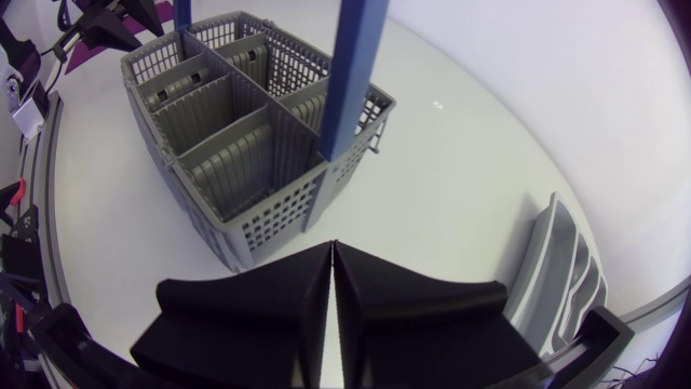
The surface at (x=420, y=187) is at a depth of 29.2 centimeters.
The 3D distance between the surface at (x=219, y=172) and the surface at (x=509, y=282) comes to 34.9 centimeters.
The z-distance from the camera to the surface at (x=179, y=144) is 16.1 centimeters.
Of the pair the surface at (x=422, y=111) and the surface at (x=509, y=282), the one farther out is the surface at (x=422, y=111).
The real-world distance between the surface at (x=457, y=28) and the surface at (x=382, y=161) is approximately 51.7 centimeters.
The direct distance between the surface at (x=420, y=187) and the surface at (x=179, y=144) works out to 26.4 centimeters.
Measured from the camera, the farther of the surface at (x=382, y=161) and the surface at (x=219, y=172) is the surface at (x=382, y=161).
